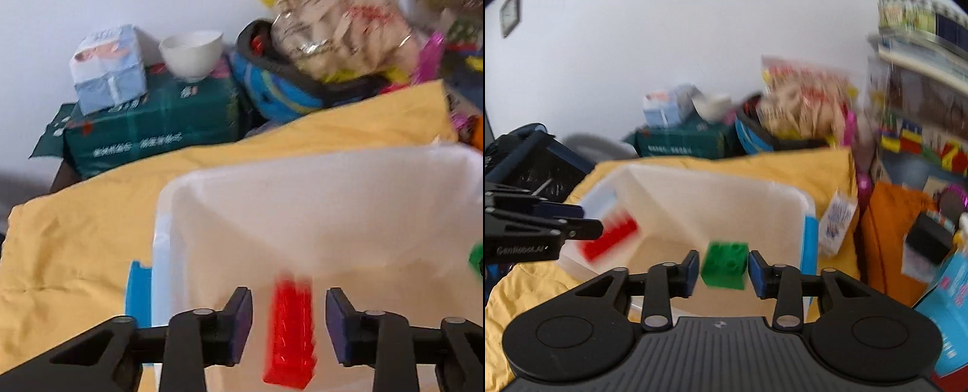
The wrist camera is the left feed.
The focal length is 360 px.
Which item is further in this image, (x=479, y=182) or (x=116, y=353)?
(x=479, y=182)

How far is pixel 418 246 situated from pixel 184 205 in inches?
9.38

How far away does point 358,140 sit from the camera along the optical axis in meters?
0.438

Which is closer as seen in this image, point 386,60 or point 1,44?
point 386,60

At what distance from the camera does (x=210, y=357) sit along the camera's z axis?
0.096 m

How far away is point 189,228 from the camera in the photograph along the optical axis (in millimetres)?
268

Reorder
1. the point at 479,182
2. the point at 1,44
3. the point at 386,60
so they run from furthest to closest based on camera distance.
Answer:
the point at 1,44
the point at 386,60
the point at 479,182

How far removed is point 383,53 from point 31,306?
546mm

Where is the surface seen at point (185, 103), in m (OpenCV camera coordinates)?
(-0.078, -0.127, 0.487)

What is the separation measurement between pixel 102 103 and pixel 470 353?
522 millimetres

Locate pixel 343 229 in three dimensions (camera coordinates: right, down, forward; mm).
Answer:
(89, 30, 313)

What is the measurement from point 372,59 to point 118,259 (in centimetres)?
42.6

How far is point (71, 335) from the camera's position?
30.4 cm

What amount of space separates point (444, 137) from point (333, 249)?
0.252 m

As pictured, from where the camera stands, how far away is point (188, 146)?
516 mm

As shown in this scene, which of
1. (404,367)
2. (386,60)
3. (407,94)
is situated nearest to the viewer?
(404,367)

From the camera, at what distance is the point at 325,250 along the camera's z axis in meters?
0.324

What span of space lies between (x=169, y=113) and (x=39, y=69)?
0.330 m

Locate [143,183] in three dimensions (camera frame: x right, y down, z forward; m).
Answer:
(-0.120, -0.016, 0.433)

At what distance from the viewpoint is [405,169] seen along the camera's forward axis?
281 mm

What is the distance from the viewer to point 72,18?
53.9 centimetres

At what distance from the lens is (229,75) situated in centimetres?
54.2
